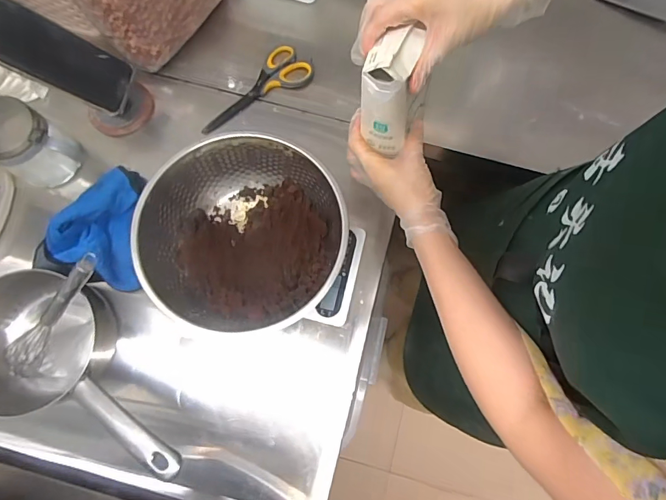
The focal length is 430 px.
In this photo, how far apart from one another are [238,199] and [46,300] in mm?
289

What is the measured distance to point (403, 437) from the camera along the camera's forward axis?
1.328 m

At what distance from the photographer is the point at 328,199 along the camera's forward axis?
53.0 centimetres

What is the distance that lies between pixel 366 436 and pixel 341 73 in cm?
101.8

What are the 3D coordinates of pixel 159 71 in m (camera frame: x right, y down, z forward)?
(-0.266, -0.275, 0.655)

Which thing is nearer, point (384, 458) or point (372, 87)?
point (372, 87)

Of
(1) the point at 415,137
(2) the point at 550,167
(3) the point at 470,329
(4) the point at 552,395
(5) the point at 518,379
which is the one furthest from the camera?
(2) the point at 550,167

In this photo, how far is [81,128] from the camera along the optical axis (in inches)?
26.59

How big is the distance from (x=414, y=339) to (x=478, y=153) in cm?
33.6

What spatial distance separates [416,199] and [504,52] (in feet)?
1.442

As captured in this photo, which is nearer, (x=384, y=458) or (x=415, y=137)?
(x=415, y=137)

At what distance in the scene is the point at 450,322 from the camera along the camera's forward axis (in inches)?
15.50

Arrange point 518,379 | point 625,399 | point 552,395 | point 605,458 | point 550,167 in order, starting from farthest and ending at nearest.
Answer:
point 550,167, point 518,379, point 552,395, point 605,458, point 625,399

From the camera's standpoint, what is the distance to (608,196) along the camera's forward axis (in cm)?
28.1

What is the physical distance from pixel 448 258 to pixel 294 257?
18.6cm

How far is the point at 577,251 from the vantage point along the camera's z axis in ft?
0.936

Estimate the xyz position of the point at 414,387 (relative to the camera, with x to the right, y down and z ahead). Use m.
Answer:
(0.144, 0.237, 0.758)

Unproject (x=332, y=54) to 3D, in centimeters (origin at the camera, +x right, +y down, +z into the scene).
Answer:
(0.0, -36.0, 77.0)

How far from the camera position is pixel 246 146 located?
1.728 feet

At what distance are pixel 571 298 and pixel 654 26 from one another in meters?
0.714

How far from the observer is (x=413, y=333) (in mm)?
778

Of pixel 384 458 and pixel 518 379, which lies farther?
pixel 384 458

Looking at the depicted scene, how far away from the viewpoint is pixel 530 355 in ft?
1.174
